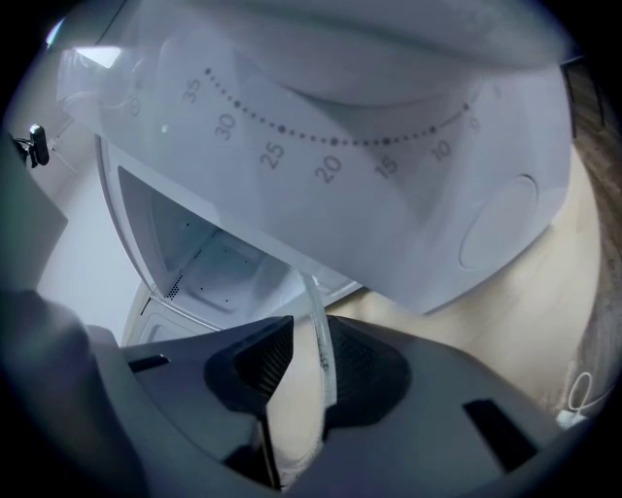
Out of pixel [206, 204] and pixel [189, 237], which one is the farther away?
My answer is pixel [189, 237].

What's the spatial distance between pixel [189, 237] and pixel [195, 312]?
About 160 millimetres apart.

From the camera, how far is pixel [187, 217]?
Maybe 236 millimetres.

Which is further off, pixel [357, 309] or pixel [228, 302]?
My answer is pixel [228, 302].

